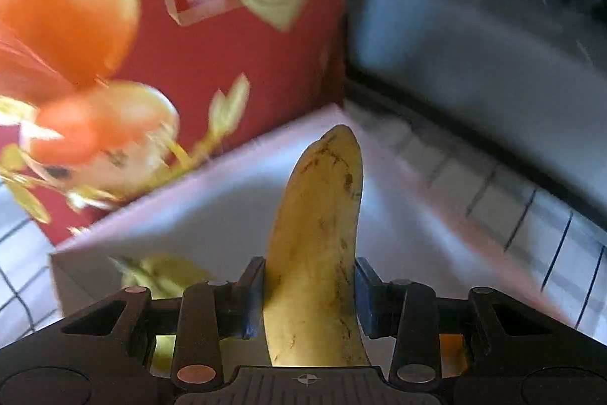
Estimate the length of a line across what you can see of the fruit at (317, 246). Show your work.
Real span ≈ 3.3 cm
Edge pixels: (267, 248), (354, 245)
Span in the image = √((354 − 267)² + (248 − 245)²) = 87 px
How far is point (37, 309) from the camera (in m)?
0.20
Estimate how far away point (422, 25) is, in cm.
23.1
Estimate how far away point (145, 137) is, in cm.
17.2
